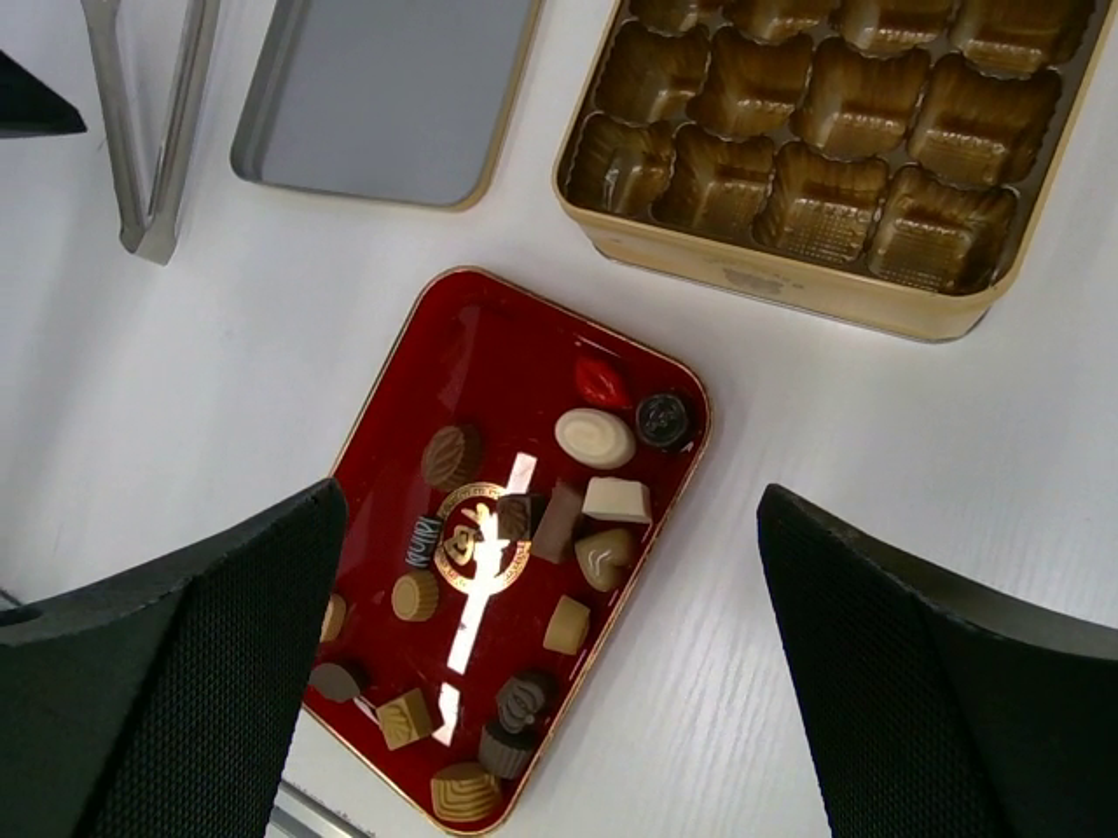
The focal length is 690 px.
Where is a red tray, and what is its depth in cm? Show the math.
Pixel: (483, 357)
Endpoints: (366, 762), (586, 322)
Size in the image = √((586 − 366)² + (762 − 322)²) = 492 px
Real size ≈ 23.9 cm
Depth = focal length × real size ÷ size in the image = 690 × 23.9 ÷ 492 = 33.5 cm
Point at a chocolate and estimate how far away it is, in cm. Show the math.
Pixel: (451, 454)
Endpoints: (451, 426), (451, 489)
Size in the image = 489 − 426 = 63 px
Real size ≈ 3.1 cm
Depth = focal length × real size ÷ size in the image = 690 × 3.1 ÷ 63 = 34.0 cm
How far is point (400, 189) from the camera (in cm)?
39.0
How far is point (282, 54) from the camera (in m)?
0.44
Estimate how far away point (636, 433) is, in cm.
30.7
